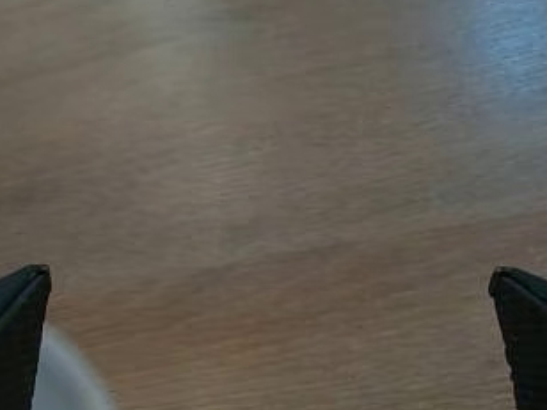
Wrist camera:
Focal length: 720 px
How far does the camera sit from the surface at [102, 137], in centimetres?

30.1cm

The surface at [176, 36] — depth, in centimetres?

35.1cm

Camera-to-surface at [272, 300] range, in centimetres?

20.4cm

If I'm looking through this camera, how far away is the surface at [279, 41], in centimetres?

31.6cm

